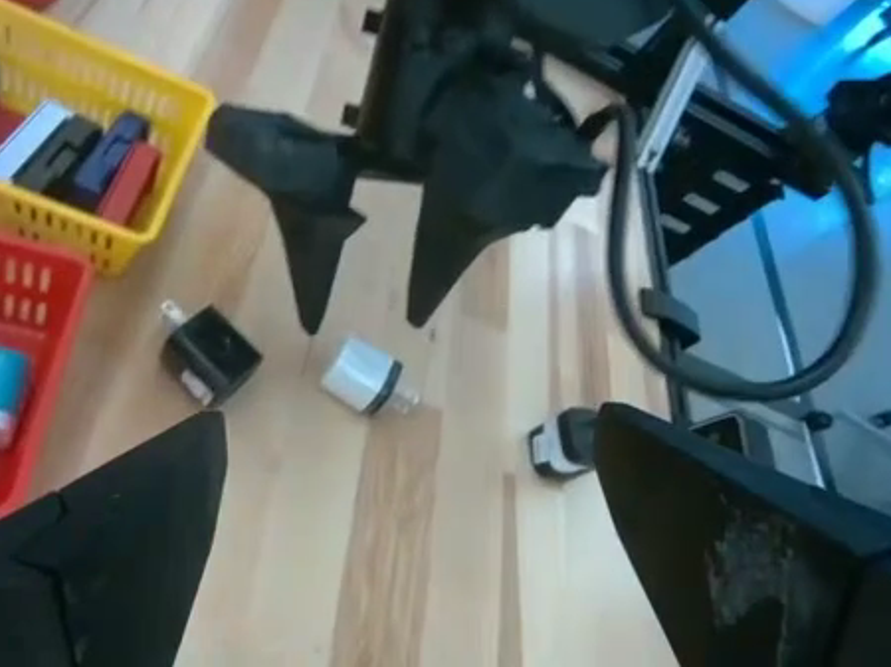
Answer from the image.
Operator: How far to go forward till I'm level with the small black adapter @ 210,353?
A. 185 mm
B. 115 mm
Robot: A. 185 mm
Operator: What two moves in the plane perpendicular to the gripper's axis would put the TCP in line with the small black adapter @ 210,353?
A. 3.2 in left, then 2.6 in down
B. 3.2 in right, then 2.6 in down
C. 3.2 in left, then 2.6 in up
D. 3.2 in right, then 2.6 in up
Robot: A. 3.2 in left, then 2.6 in down
